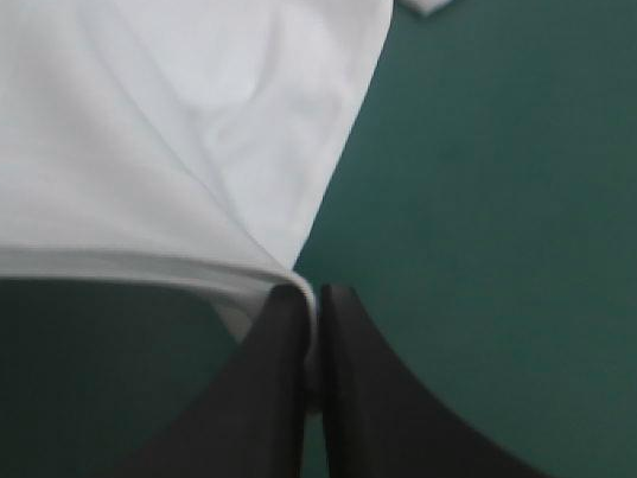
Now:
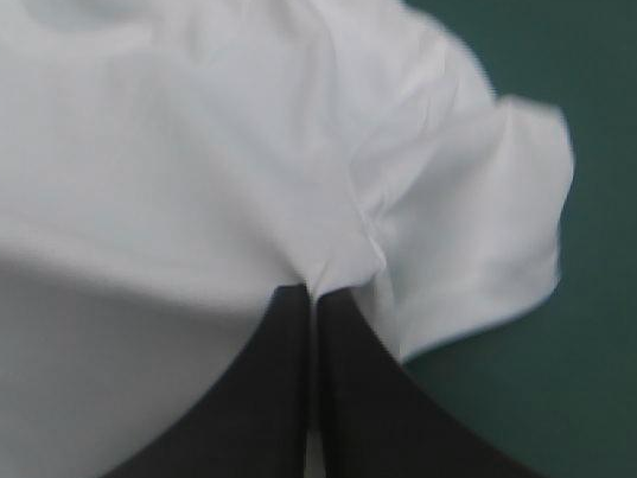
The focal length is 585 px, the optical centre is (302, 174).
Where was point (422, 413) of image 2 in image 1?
on the gripper
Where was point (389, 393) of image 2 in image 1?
on the gripper
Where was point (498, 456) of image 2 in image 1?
on the gripper
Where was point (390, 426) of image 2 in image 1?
on the gripper
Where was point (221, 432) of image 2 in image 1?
on the gripper
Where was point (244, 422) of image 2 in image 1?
on the gripper
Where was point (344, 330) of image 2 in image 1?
on the gripper
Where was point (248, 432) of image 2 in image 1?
on the gripper
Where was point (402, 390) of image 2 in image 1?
on the gripper
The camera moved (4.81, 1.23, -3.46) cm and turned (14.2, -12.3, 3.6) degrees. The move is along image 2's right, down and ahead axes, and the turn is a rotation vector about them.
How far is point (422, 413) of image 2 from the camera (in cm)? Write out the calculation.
In image 1: it moves with the camera, so can't triangulate
Depth ≈ 7.5 cm
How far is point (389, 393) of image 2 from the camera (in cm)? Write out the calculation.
In image 1: it moves with the camera, so can't triangulate
Depth ≈ 7.9 cm
